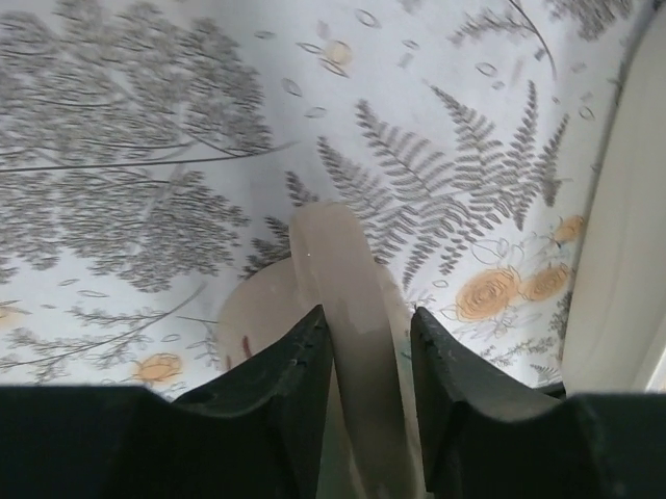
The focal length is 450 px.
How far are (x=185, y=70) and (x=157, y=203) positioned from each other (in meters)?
0.049

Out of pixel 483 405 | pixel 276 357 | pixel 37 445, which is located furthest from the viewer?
pixel 276 357

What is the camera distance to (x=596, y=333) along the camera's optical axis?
23.5 cm

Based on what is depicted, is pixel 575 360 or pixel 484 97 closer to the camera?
pixel 484 97

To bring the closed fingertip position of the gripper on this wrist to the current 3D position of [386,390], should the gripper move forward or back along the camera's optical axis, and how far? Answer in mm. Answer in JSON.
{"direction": "back", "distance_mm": 25}

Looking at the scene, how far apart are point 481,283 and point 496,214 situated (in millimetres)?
46

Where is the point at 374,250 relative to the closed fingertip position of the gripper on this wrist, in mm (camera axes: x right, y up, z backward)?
(7, 20, -58)

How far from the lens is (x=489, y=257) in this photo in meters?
0.229

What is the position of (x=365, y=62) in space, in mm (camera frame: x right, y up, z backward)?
(12, 64, -154)

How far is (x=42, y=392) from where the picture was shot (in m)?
0.036

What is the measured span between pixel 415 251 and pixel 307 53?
10.4 cm

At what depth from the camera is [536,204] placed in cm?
21.5

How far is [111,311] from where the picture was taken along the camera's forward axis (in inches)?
7.52

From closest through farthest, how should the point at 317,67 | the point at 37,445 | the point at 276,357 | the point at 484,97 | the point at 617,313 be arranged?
the point at 37,445, the point at 276,357, the point at 317,67, the point at 484,97, the point at 617,313

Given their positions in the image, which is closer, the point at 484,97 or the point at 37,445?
the point at 37,445

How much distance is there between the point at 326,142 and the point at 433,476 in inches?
4.75

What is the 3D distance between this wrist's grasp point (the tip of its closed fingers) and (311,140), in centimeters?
6.6

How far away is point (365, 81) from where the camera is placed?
15.8 centimetres

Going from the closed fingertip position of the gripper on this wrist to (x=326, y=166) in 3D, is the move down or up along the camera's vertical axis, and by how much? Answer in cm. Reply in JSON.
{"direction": "up", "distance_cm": 5.2}

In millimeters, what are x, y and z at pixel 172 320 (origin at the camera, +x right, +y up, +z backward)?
(-69, -31, -202)

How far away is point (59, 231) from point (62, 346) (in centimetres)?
5.9

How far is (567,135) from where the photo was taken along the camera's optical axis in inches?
7.64

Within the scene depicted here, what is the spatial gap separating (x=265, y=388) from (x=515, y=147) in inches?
6.36

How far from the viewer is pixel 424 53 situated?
156mm

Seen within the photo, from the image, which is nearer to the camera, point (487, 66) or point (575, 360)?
point (487, 66)

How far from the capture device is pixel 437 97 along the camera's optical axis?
16.8cm

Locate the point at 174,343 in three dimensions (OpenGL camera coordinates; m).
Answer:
(-0.072, -0.043, -0.210)
